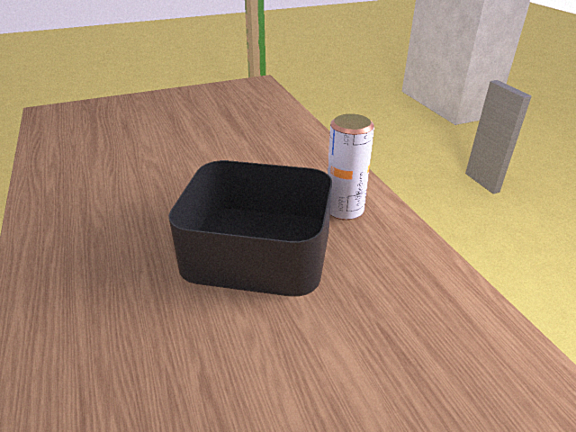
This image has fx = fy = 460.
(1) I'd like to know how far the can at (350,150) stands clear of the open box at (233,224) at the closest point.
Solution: 16 mm
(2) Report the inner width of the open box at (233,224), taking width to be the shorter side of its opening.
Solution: 146 mm
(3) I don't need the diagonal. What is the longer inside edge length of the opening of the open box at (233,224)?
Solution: 167 mm
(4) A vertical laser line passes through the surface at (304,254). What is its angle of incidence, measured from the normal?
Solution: 90 degrees
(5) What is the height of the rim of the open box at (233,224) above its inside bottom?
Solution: 76 mm
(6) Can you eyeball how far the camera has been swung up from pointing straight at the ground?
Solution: 54 degrees
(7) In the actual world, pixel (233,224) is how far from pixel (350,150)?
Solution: 182 mm
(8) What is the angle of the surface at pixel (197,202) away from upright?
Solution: 0 degrees
